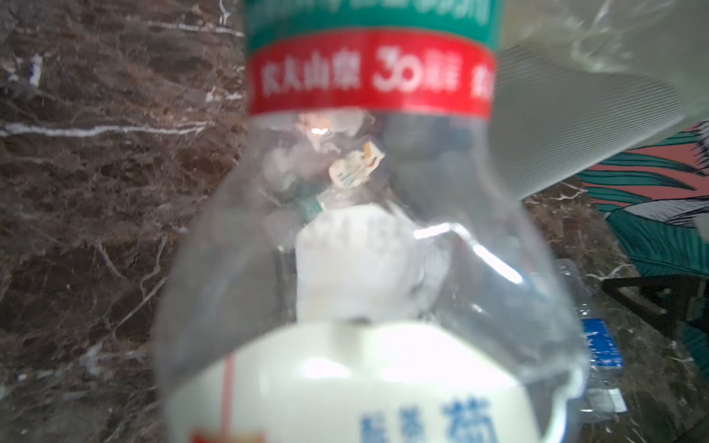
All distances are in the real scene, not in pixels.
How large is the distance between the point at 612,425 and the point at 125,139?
26.12 inches

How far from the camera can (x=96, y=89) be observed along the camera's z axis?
25.9 cm

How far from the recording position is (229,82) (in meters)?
0.332

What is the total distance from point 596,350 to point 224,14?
664 millimetres

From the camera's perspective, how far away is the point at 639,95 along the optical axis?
180 mm

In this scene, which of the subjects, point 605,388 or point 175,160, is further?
point 605,388

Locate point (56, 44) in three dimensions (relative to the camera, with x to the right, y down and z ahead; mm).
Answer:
(-310, -169, 264)

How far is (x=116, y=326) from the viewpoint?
0.611 ft

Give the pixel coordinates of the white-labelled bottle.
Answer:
(365,292)

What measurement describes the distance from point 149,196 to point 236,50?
9.70 inches

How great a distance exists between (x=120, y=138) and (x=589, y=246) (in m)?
0.772

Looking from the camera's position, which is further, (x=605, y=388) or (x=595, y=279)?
(x=595, y=279)

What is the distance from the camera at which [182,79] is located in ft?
1.004

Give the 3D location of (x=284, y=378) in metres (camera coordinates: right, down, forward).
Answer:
(-0.017, 0.041, 0.067)

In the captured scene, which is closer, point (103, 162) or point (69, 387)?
point (69, 387)

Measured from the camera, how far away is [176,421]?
0.063 metres

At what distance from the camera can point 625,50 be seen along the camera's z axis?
0.161 meters

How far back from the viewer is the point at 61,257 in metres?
0.191
